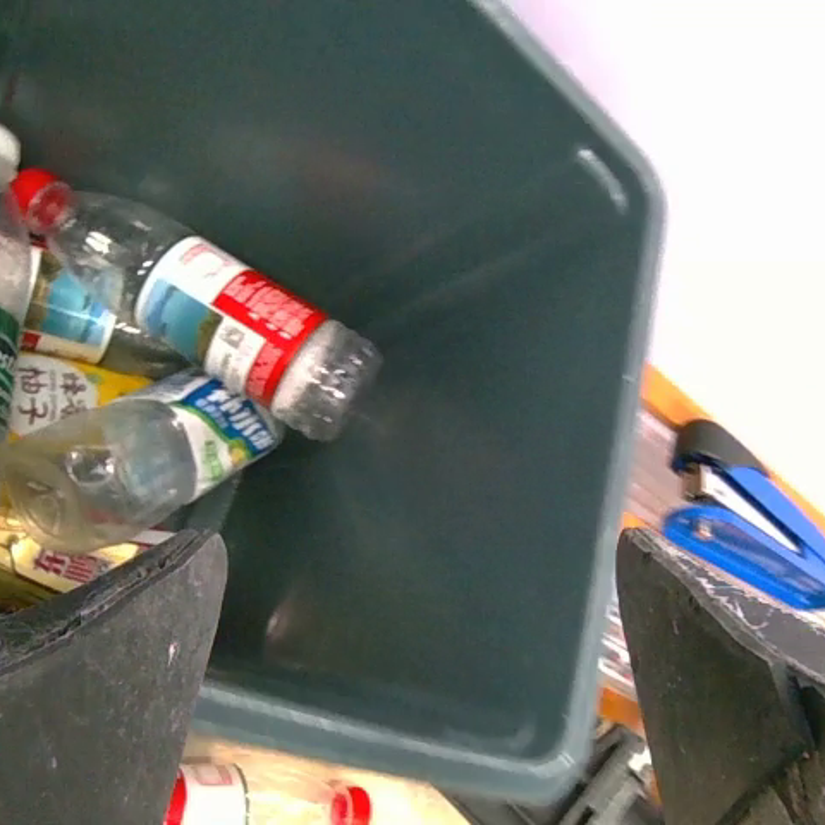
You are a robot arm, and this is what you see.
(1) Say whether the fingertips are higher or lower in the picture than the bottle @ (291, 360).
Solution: Lower.
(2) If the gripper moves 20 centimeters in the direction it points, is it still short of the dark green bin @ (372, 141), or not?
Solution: Yep.
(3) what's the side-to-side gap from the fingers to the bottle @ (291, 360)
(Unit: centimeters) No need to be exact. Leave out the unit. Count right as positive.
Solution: -8
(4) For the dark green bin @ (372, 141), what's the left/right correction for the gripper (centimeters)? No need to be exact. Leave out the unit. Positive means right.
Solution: -3
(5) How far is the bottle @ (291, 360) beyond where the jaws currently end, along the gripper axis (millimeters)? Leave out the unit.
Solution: 195
